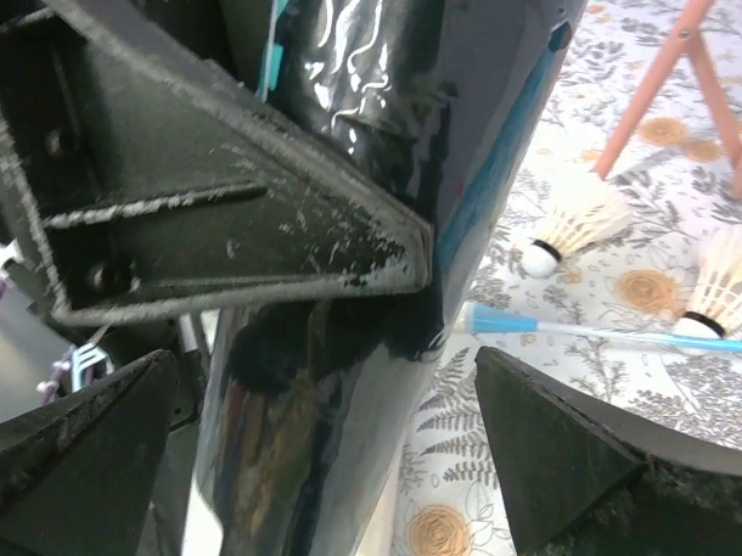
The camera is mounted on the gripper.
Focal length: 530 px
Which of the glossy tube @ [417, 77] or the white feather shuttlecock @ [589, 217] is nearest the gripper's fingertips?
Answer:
The glossy tube
